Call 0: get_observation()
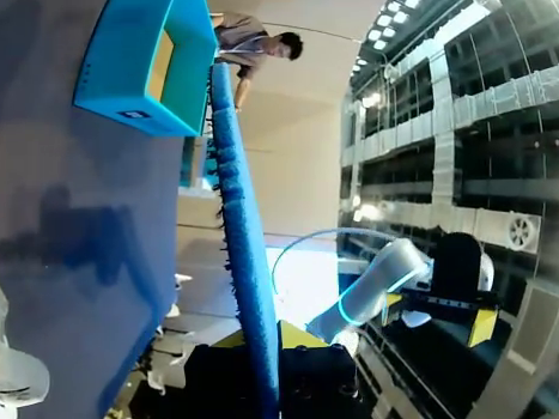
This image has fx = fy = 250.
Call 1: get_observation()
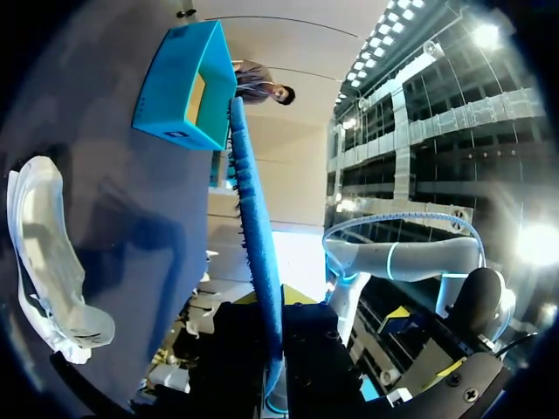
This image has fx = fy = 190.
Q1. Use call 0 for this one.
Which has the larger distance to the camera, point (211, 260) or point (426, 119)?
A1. Point (426, 119).

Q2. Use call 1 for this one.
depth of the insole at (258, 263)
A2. 0.2 feet.

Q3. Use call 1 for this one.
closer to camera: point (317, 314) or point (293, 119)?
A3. Point (317, 314).

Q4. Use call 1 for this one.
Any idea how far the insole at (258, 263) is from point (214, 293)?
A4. 7.8 feet.

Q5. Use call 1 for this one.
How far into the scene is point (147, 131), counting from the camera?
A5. 1.1 feet.

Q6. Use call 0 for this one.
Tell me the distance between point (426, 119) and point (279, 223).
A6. 12.5 feet.

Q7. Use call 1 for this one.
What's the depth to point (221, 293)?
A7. 7.0 feet.

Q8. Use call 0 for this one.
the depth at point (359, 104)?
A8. 20.2 feet.

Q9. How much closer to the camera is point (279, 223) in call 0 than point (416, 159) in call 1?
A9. 3.2 feet.

